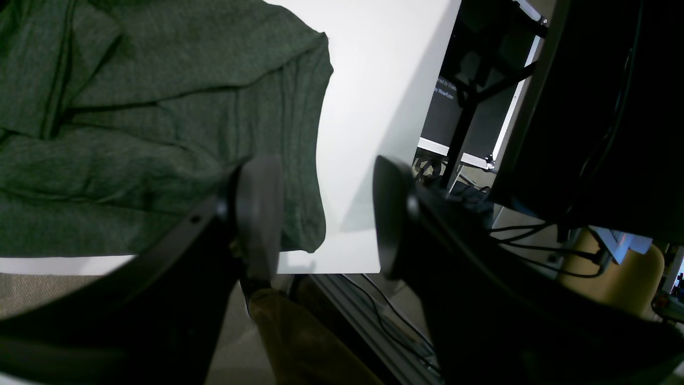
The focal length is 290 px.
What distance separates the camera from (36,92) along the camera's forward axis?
15.1 cm

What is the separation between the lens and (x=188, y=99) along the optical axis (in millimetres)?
191

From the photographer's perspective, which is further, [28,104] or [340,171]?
[340,171]

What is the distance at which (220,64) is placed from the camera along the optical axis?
0.626 feet

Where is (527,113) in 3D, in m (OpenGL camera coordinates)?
(0.151, 0.064, -0.237)

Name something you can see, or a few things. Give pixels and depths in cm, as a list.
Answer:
- T-shirt [161,123]: 18.7 cm

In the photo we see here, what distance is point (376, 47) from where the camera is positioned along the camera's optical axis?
0.819ft

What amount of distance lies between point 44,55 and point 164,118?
0.200 ft

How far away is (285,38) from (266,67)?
2.3 cm

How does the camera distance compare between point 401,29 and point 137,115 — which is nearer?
point 137,115

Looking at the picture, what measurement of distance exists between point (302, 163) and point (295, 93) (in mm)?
53

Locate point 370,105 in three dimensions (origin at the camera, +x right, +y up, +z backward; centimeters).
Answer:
(2.7, 7.8, -26.2)

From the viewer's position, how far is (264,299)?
927mm

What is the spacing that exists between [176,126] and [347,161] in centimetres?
13.6

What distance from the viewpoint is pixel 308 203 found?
0.805 ft

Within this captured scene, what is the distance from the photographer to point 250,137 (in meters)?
0.21

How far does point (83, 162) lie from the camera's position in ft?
0.55
